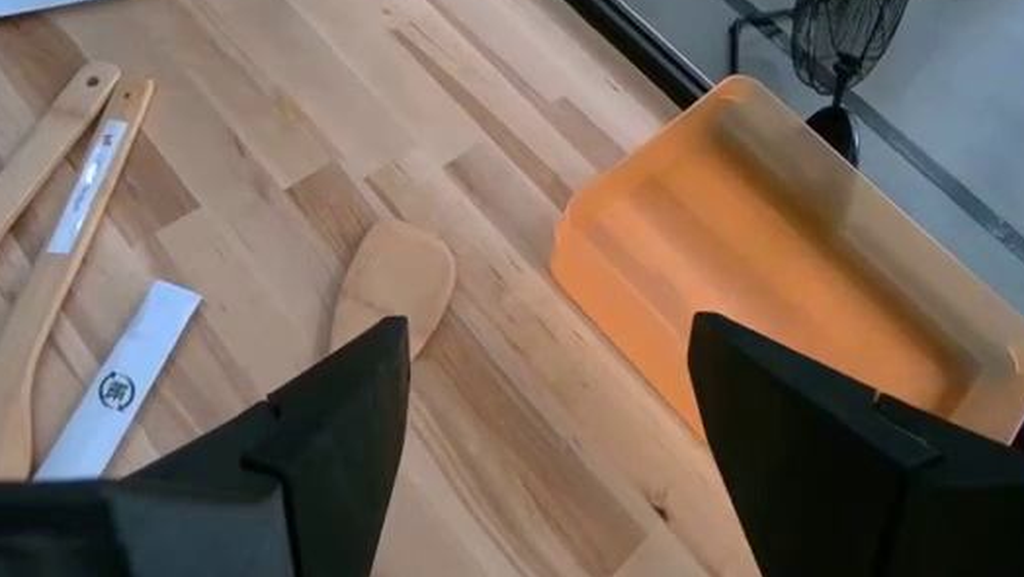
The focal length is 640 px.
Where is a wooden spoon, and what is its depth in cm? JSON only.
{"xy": [399, 276], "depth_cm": 38.1}
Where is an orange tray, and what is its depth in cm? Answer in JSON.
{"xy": [733, 225], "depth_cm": 44.4}
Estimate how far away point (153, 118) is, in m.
0.396
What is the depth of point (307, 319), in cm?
35.9
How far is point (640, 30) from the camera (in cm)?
49.8
